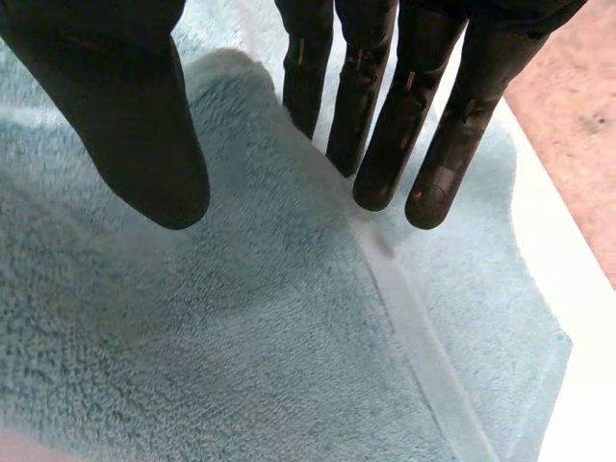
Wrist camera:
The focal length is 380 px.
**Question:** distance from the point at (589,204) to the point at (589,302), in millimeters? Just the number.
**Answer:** 132

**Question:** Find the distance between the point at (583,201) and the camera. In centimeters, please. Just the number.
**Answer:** 47.1

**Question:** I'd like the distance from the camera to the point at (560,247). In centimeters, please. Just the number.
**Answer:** 42.9

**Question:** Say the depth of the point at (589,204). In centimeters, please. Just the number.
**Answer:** 46.7

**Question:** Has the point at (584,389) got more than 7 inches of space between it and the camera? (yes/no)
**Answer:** yes

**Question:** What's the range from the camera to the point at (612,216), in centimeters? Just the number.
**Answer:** 45.2

